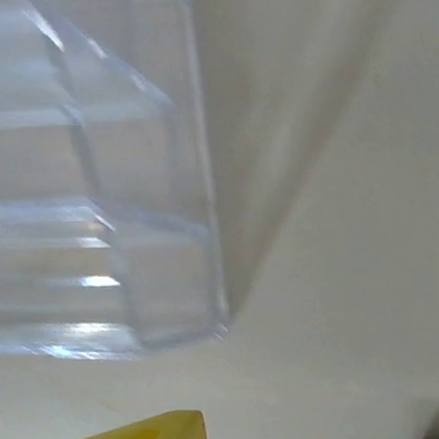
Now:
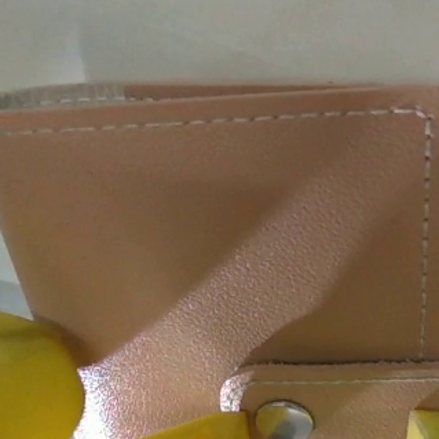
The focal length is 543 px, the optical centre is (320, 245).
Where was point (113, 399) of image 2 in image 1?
out of view
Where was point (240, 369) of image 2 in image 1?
out of view
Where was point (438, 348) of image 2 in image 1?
out of view
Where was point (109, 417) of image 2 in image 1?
out of view
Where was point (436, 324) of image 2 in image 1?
out of view
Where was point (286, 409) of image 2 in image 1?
out of view
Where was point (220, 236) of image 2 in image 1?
out of view
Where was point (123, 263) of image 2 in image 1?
out of view
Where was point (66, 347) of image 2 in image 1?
out of view
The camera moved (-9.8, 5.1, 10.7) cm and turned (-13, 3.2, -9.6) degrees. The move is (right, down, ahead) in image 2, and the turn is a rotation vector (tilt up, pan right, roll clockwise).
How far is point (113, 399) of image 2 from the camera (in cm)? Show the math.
Same point in image 1: out of view, so can't triangulate
Depth by eye: about 9.6 cm
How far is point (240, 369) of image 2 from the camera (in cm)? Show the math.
Same point in image 1: out of view, so can't triangulate
Depth by eye: about 8.9 cm
